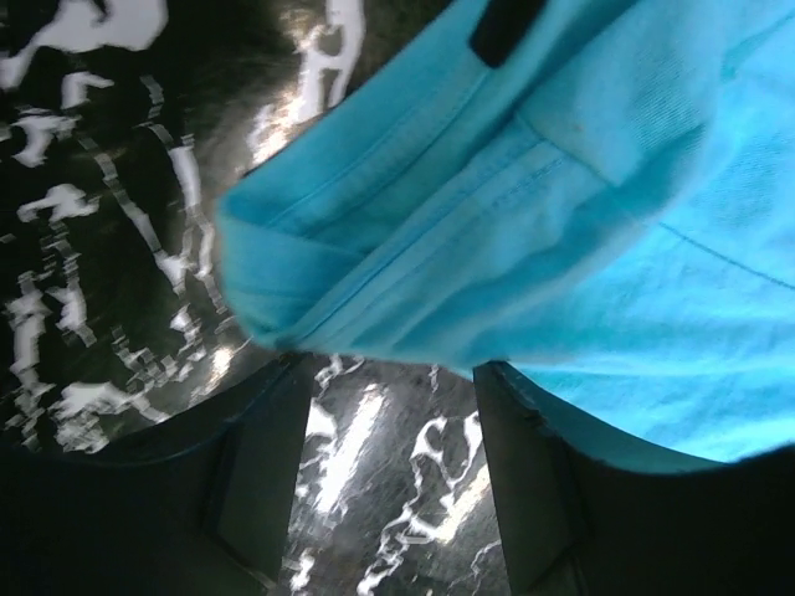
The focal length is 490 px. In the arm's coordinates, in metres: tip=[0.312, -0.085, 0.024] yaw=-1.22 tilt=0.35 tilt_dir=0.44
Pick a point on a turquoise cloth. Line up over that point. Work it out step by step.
Turquoise cloth: at (569, 211)
Where the gripper would land: (393, 365)
Gap right in the picture: about 0.045 m
Gap up in the picture: about 0.051 m
Picture right, in the arm's axes = (cos(yaw), sin(yaw)) = (cos(-1.22), sin(-1.22)) = (0.344, -0.939)
Picture up, in the arm's axes = (-sin(yaw), cos(yaw)) = (0.939, 0.344)
Move = gap right * picture right + gap up * picture up = 0.045 * (0.344, -0.939) + 0.051 * (0.939, 0.344) = (0.063, -0.025) m
Goal = tip + move = (0.312, -0.085) + (0.063, -0.025) = (0.375, -0.110) m
Length of the move = sqrt(0.063^2 + (-0.025)^2) = 0.068 m
Lined up already (within 0.02 m)? 0.068 >= 0.02, so no
